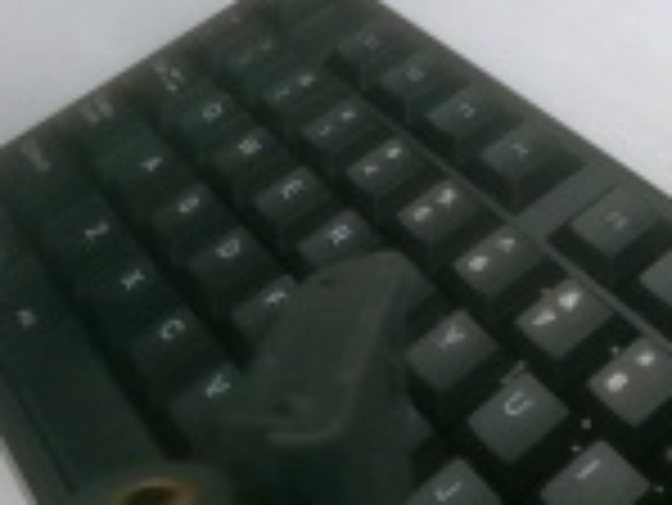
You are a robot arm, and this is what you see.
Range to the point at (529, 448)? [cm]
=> 15.0 cm
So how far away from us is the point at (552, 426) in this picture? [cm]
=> 15.2 cm
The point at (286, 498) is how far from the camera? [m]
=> 0.073 m
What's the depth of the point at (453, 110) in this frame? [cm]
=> 20.1 cm
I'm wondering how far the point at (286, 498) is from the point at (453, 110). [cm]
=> 13.9 cm
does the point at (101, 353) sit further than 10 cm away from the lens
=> Yes
